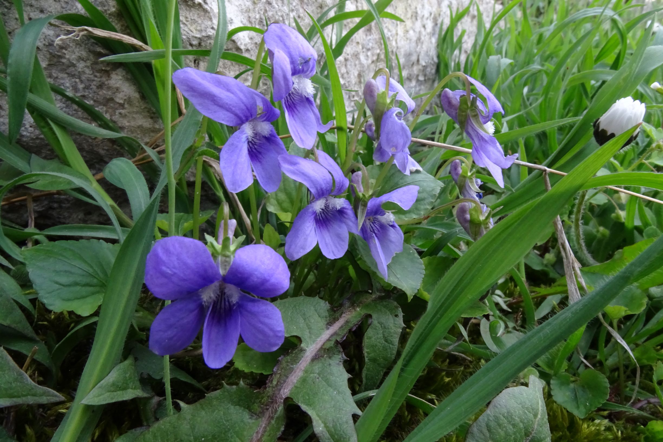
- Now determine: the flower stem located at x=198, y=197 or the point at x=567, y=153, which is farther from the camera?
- The point at x=567, y=153
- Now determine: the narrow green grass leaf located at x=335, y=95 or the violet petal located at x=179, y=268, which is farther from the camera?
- The narrow green grass leaf
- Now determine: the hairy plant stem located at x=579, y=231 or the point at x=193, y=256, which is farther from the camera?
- The hairy plant stem located at x=579, y=231
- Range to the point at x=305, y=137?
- 8.9 cm
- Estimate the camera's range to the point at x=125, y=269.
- 8.8 cm
